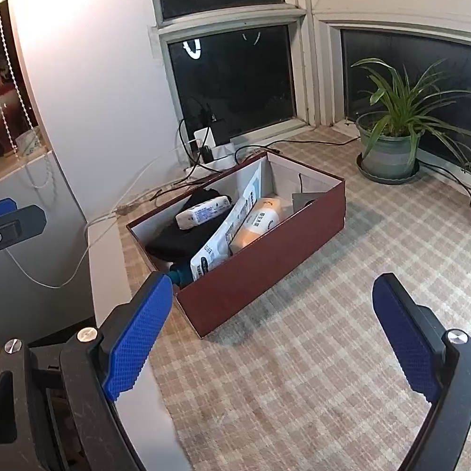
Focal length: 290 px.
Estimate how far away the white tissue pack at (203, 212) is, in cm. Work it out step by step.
Physical size ≈ 9.0 cm
Edge pixels: (177, 224), (230, 201)
Apparent size = sqrt((230 - 177)^2 + (224 - 201)^2) = 58 px
Depth = focal length * physical size / apparent size = 290 * 9.0 / 58 = 45.0 cm
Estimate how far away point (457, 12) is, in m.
0.374
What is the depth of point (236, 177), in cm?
53.4
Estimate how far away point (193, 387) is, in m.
0.295
